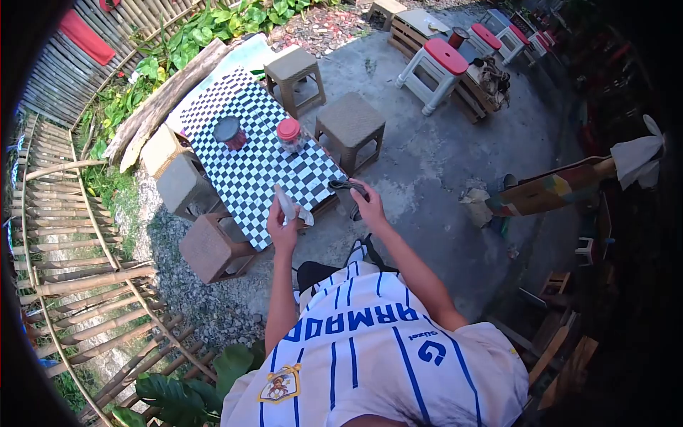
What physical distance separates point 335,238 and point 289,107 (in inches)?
37.06

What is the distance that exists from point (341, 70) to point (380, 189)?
3.620 ft

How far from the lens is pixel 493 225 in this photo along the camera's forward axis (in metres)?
1.516

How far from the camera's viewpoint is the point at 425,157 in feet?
5.285

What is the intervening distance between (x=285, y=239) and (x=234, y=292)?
1.197m

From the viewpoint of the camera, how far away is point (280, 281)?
47.9 cm

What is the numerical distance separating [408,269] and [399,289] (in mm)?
57

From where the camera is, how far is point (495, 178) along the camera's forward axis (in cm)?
167.0

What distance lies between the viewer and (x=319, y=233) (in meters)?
1.521

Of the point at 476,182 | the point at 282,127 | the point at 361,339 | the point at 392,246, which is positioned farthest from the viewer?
the point at 476,182

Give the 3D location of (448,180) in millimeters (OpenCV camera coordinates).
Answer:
(875, -214, 1612)

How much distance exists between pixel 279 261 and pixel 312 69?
122.1 centimetres

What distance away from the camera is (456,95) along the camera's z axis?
5.183ft

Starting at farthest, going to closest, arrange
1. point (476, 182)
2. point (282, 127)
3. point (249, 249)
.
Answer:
point (476, 182), point (249, 249), point (282, 127)

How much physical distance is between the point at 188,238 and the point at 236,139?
0.622m

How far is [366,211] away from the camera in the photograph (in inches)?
21.07

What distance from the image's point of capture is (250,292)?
1387 mm

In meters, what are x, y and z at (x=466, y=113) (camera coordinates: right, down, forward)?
(1.167, -0.866, 1.644)

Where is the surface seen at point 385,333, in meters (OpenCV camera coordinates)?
(0.065, 0.183, 0.273)

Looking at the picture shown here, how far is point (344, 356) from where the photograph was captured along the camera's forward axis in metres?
0.245

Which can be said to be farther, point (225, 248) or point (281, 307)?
point (225, 248)

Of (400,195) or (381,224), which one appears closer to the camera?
(381,224)
